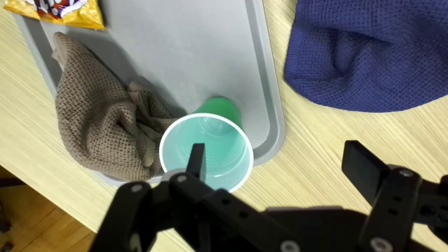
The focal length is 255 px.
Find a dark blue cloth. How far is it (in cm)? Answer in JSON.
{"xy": [367, 63], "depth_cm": 27.5}
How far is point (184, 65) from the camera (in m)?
0.338
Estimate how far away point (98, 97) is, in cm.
30.5
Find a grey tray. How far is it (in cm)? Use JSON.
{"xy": [196, 45], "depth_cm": 32.7}
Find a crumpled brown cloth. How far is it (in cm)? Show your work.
Location: (102, 119)
Endpoints: (71, 155), (121, 82)
Size in the image = √((121 − 71)² + (155 − 82)²) = 88 px
Actual size ≈ 10.4 cm
Distance = focal length × actual size ÷ size in the image = 255 × 10.4 ÷ 88 = 30.1 cm
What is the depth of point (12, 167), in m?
0.431
